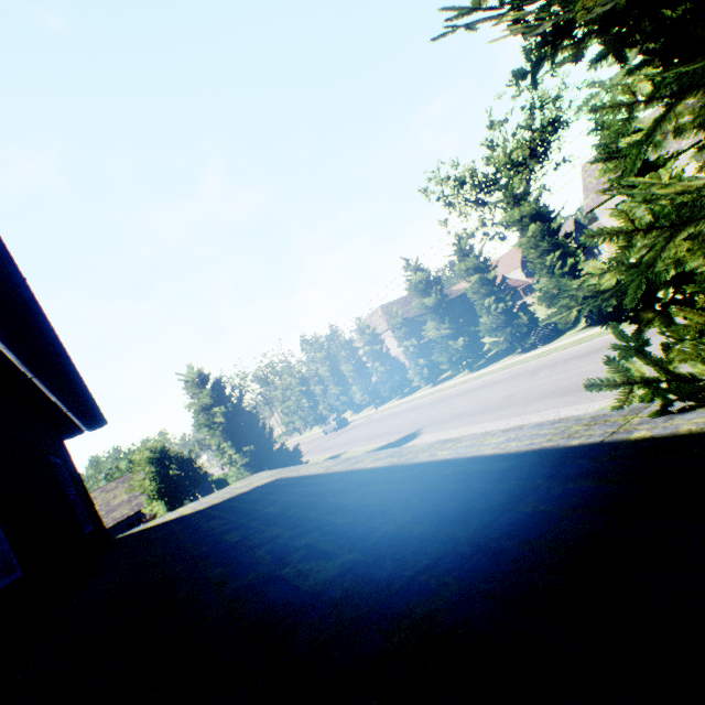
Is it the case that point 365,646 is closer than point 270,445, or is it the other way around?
point 365,646

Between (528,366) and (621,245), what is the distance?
21.6 m

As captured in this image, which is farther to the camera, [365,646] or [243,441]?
[243,441]

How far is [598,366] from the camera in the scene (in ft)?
49.8

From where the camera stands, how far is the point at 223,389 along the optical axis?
72.0ft

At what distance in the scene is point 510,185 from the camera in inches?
955

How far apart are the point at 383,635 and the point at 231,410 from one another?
816 inches

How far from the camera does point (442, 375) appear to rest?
39938mm

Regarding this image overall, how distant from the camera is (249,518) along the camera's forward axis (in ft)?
16.1

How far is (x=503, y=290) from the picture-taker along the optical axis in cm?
2844

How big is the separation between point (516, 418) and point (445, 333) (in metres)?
17.7

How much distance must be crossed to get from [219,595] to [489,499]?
75.3 inches

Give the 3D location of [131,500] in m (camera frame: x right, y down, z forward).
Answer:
(-24.46, 16.41, 39.03)

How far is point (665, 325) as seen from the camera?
3500 mm

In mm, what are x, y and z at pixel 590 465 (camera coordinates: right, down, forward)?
(1584, 750, 2342)

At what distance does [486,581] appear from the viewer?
146 cm

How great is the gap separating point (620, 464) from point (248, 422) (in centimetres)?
2178

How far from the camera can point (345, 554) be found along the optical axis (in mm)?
2287

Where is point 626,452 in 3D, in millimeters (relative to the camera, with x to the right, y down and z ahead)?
(1829, 666, 2355)

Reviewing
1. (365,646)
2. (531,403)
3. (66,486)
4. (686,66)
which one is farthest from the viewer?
(531,403)

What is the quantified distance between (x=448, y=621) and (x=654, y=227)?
3.33m

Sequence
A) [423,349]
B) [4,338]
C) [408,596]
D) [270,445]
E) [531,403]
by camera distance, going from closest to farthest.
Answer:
[408,596], [4,338], [531,403], [270,445], [423,349]

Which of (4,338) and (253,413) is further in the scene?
(253,413)
